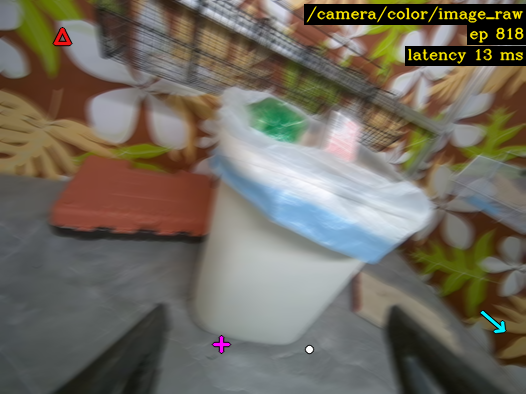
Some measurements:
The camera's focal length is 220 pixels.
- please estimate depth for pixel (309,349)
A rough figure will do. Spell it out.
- Thirty-seven centimetres.
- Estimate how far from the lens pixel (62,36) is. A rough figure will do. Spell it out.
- Thirty-nine centimetres.
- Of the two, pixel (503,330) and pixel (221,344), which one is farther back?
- Pixel (503,330).
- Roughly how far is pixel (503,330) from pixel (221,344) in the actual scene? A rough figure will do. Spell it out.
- Seventy-four centimetres.
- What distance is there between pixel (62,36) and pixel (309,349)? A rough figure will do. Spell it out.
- Sixty-five centimetres.
